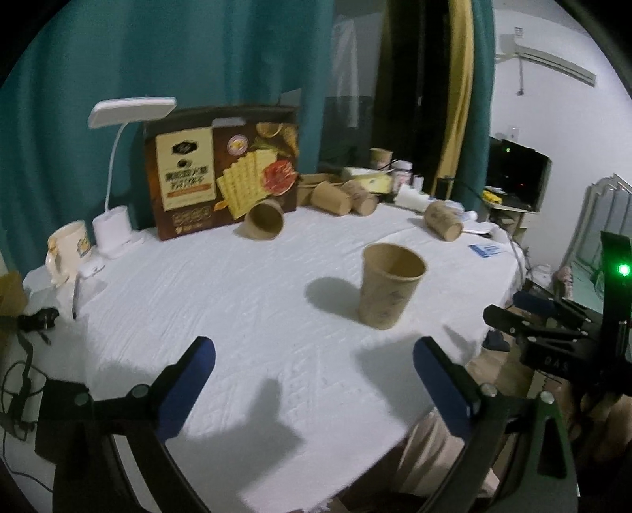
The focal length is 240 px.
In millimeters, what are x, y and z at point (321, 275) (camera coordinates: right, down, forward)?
(13, 9, 373)

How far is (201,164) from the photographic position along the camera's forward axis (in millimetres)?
408

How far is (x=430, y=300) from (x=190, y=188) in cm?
47.6

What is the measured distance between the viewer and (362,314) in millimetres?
290

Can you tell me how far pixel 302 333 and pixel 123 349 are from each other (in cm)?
22.4

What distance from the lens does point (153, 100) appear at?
9.51 inches

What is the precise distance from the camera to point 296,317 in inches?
11.63

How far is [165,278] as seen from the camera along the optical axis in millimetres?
334

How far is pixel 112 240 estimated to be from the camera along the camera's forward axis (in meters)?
0.372

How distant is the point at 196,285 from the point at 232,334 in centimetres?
11.5

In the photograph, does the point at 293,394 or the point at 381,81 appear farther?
the point at 381,81

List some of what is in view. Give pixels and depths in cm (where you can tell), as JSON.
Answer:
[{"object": "cracker box", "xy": [246, 177], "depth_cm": 47.7}, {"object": "white tablecloth", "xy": [237, 296], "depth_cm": 31.7}, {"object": "brown paper cup", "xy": [389, 288], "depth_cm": 24.0}, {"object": "desk lamp", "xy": [130, 115]}]

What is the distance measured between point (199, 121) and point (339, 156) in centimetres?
120.4

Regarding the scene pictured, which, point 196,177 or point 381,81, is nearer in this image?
point 196,177

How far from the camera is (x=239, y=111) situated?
15.42 inches

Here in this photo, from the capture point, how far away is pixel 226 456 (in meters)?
0.146

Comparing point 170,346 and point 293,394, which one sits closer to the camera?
point 293,394

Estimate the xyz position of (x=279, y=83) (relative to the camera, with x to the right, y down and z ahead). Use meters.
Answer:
(-0.087, -0.476, 0.484)
